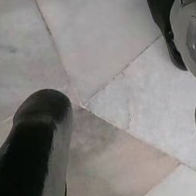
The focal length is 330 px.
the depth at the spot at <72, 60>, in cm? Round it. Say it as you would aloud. sixty-three centimetres
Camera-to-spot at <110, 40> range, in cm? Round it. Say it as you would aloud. sixty centimetres
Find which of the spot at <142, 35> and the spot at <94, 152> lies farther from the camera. the spot at <94, 152>
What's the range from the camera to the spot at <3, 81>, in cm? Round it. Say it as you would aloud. sixty-six centimetres
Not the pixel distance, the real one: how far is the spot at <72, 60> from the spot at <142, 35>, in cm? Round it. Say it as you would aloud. fourteen centimetres
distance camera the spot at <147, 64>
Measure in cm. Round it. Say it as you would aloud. sixty-one centimetres
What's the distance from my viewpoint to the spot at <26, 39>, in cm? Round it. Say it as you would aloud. sixty-three centimetres
